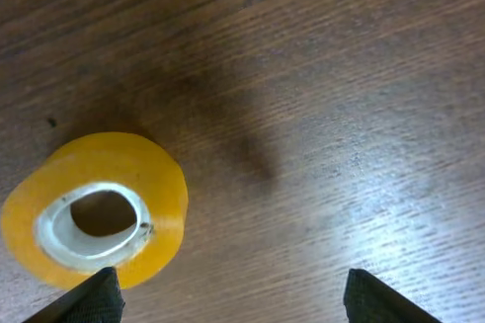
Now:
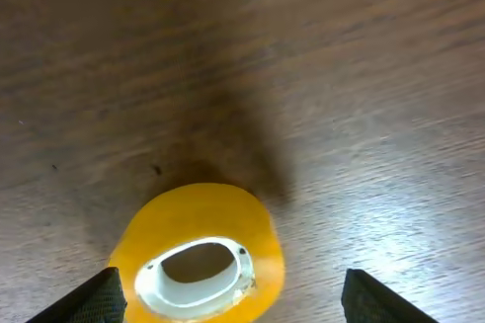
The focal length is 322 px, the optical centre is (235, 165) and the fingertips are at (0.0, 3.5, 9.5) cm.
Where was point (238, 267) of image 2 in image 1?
[138, 217]
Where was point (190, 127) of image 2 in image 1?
[76, 72]
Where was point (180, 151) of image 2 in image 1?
[72, 99]
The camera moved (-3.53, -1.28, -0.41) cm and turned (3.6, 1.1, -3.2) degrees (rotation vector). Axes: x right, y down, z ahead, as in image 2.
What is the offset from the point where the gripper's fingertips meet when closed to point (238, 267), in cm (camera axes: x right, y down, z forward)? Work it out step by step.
In image 1: (138, 217)
Lens distortion: small
Corrected for the turn = (138, 217) rotated by (-3.6, -1.1, 3.2) degrees = (127, 233)
Shift in x = 127 - 238 = -111 px
Pixels from centre = 127 - 235 = -108 px
Depth = (focal length * move right - pixels from centre * move ahead) / shift = (322 * (-3.53) - (-108) * (-0.41)) / (-111) = (-1136.66 - 44.28) / (-111) = -1180.94 / (-111) = 10.6 cm
Right of the camera = (x - centre x) * depth / focal length = (238 - 235) * 10.6 / 322 = 0.1 cm
Down from the camera = (y - centre y) * depth / focal length = (267 - 165) * 10.6 / 322 = 3.4 cm
Offset = (right, down, depth) - fingertips = (0.1, 3.4, 10.6) - (0.0, 3.5, 9.5) = (0.1, -0.1, 1.1) cm
Between the fingers? maybe
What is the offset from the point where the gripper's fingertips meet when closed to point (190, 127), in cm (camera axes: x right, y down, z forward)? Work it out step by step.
In image 1: (76, 72)
Lens distortion: small
Corrected for the turn = (76, 72) rotated by (-3.6, -1.1, 3.2) degrees = (76, 84)
Shift in x = 76 - 190 = -114 px
Pixels from centre = 76 - 235 = -159 px
Depth = (focal length * move right - pixels from centre * move ahead) / shift = (322 * (-3.53) - (-159) * (-0.41)) / (-114) = (-1136.66 - 65.19) / (-114) = -1201.85 / (-114) = 10.5 cm
Right of the camera = (x - centre x) * depth / focal length = (190 - 235) * 10.5 / 322 = -1.5 cm
Down from the camera = (y - centre y) * depth / focal length = (127 - 165) * 10.5 / 322 = -1.2 cm
Offset = (right, down, depth) - fingertips = (-1.5, -1.2, 10.5) - (0.0, 3.5, 9.5) = (-1.5, -4.7, 1.0) cm
Between the fingers? no
